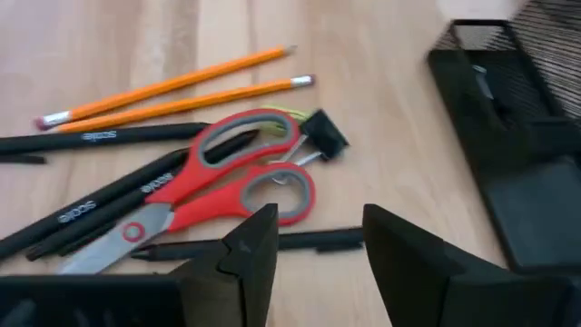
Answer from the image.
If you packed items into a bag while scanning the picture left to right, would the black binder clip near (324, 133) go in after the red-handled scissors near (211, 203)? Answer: yes
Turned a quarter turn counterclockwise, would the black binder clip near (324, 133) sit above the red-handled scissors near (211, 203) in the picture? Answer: yes
